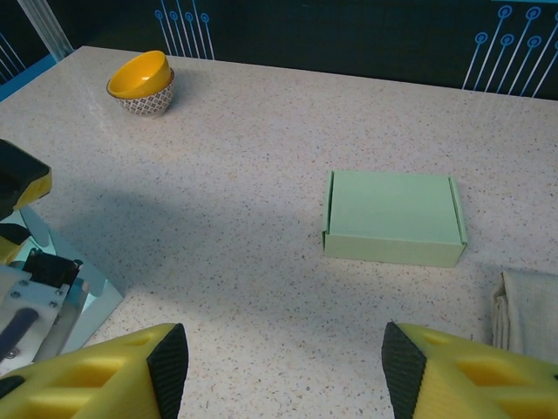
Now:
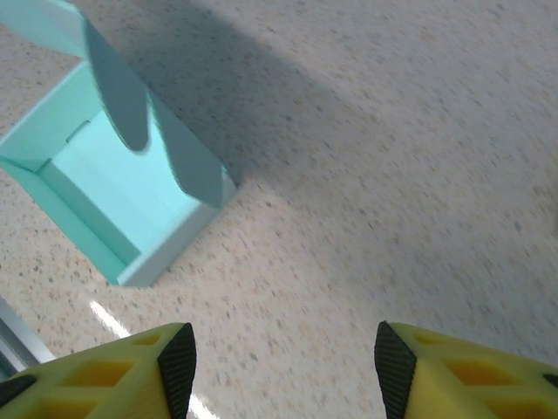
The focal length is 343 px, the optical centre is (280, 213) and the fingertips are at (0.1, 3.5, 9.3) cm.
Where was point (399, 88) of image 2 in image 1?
[222, 206]
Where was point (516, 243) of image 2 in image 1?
[305, 266]
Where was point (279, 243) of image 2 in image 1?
[162, 313]
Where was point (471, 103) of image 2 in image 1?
[263, 202]
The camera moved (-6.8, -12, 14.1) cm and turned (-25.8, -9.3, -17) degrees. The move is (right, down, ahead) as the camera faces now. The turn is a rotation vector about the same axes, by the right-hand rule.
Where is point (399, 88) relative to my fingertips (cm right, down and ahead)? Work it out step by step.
Match in image 1: (222, 206)
Lens distortion: small
With the camera's turn undone = (222, 206) rotated by (25.8, 9.3, 17) degrees = (305, 31)
Parallax in x = 305 - 399 = -94 px
Pixels from centre = 305 - 280 = 25 px
Depth = (focal length * move right - pixels from centre * move ahead) / parallax = (343 * (-6.8) - 25 * 14.1) / (-94) = (-2332.4 - 352.5) / (-94) = -2684.9 / (-94) = 28.6 cm
Right of the camera = (x - centre x) * depth / focal length = (399 - 280) * 28.6 / 343 = 9.9 cm
Down from the camera = (y - centre y) * depth / focal length = (88 - 213) * 28.6 / 343 = -10.4 cm
Offset = (right, down, depth) - fingertips = (9.9, -10.4, 28.6) - (0.1, 3.5, 9.3) = (9.8, -13.9, 19.3) cm
Between the fingers? no
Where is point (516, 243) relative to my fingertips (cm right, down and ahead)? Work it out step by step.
Match in image 1: (305, 266)
Lens distortion: small
With the camera's turn undone = (305, 266) rotated by (25.8, 9.3, 17) degrees = (370, 124)
Parallax in x = 370 - 516 = -146 px
Pixels from centre = 370 - 280 = 90 px
Depth = (focal length * move right - pixels from centre * move ahead) / parallax = (343 * (-6.8) - 90 * 14.1) / (-146) = (-2332.4 - 1269) / (-146) = -3601.4 / (-146) = 24.7 cm
Right of the camera: about 17.3 cm
Down from the camera: about 2.2 cm
Offset = (right, down, depth) - fingertips = (17.3, 2.2, 24.7) - (0.1, 3.5, 9.3) = (17.2, -1.3, 15.4) cm
Between the fingers? no
